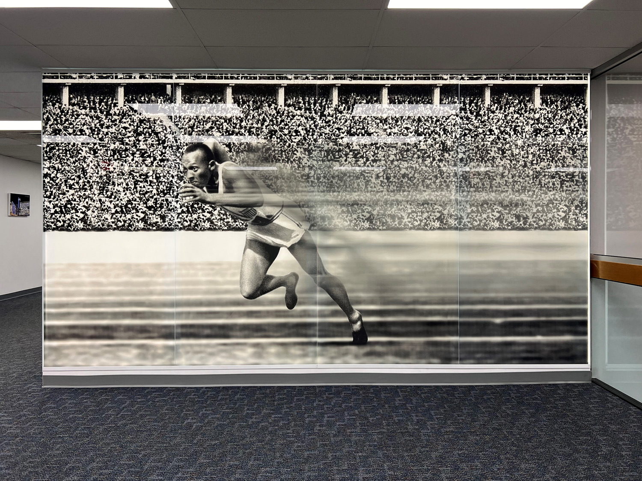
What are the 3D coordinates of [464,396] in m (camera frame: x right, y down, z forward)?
(1.22, 1.33, 3.83)

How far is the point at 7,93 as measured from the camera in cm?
481

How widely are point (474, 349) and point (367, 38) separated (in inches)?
113

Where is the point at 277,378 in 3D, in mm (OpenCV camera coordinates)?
(-402, 1263, 4129)

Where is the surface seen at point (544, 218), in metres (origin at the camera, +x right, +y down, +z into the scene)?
(2.07, -0.21, 4.16)

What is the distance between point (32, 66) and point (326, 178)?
281cm

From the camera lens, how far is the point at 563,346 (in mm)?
4191

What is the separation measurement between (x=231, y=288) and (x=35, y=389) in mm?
1954

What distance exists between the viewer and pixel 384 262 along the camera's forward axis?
4.17 meters

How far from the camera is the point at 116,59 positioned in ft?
12.7

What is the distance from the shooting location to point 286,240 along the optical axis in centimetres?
418

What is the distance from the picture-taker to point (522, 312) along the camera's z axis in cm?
418

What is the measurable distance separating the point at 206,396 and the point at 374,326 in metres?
1.60

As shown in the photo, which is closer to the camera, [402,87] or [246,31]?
[246,31]

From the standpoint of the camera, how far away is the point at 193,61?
392 cm

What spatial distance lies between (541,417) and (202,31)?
3.81 m

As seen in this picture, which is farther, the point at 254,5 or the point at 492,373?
the point at 492,373

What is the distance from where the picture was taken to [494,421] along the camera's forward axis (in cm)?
330

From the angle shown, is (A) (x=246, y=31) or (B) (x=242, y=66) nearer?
(A) (x=246, y=31)

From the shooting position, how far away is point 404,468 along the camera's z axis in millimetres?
2668

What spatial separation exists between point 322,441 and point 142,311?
2.13 metres
